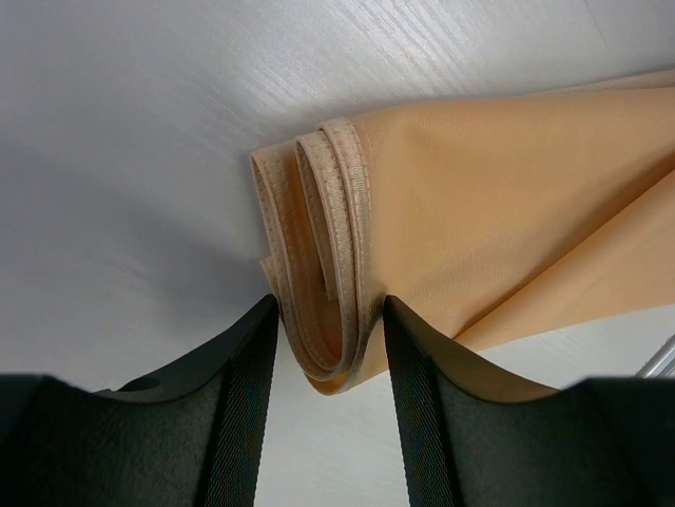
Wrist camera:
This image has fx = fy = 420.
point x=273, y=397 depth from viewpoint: 6.6 inches.
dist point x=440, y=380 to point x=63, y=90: 4.5 inches.
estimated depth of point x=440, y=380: 3.1 inches.
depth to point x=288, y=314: 5.5 inches.
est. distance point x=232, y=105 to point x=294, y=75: 0.8 inches.
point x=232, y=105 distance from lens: 4.7 inches.
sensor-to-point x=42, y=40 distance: 3.9 inches.
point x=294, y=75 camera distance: 4.8 inches.
